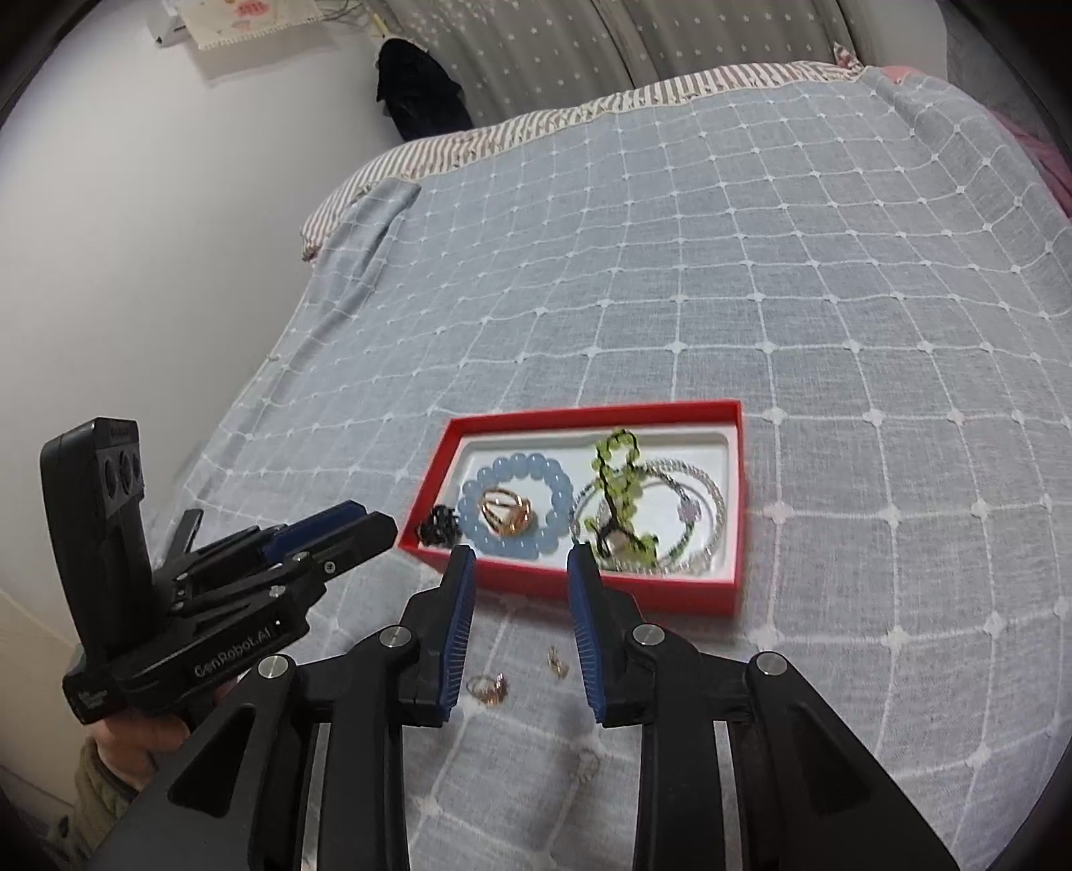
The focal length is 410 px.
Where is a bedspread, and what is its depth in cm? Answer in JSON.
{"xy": [671, 302], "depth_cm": 34.6}
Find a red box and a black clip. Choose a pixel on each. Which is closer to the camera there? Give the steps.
Red box: pixel (525, 579), depth ≈ 19.8 cm
Black clip: pixel (437, 524), depth ≈ 22.6 cm
Comparison: 19.8 < 22.6
Closer: red box
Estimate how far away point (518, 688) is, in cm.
20.0
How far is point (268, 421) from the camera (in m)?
0.60
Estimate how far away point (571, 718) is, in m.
0.18
